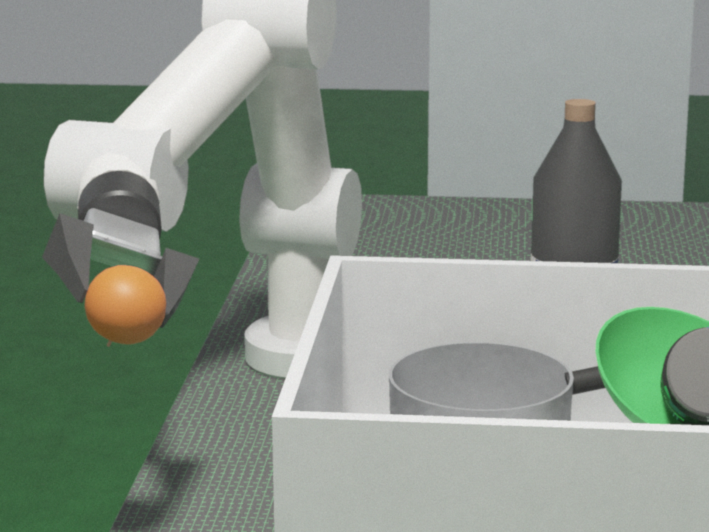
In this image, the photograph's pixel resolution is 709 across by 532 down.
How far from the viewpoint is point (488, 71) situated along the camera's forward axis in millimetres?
3580

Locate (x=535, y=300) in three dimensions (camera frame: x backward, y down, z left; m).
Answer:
(-1.699, 0.033, -0.176)

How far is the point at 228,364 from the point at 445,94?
1789 millimetres

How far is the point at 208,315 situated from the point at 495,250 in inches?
68.06

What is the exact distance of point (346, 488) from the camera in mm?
1353

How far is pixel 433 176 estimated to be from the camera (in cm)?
366.1

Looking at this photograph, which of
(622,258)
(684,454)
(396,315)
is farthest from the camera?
(622,258)

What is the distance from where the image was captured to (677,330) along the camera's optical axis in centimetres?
161.2

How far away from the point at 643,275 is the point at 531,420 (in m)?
0.39

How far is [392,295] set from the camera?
1.71 meters

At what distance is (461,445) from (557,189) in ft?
1.46

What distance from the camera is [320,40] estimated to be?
170.4cm

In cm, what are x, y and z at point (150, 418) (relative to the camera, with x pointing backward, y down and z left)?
(-337.8, 29.4, 39.4)

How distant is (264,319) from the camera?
194.0 centimetres

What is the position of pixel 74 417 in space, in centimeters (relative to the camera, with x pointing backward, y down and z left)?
(-338.6, 29.2, 54.1)

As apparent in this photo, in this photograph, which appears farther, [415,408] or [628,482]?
[415,408]

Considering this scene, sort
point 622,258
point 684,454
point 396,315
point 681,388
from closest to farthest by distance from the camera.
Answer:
point 684,454, point 681,388, point 396,315, point 622,258

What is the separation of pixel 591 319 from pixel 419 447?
1.361 ft

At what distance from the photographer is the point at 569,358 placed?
1.71 m

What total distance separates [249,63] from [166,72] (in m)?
0.08

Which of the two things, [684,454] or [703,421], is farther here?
[703,421]

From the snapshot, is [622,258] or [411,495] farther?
[622,258]

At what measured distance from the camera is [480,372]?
1700 mm
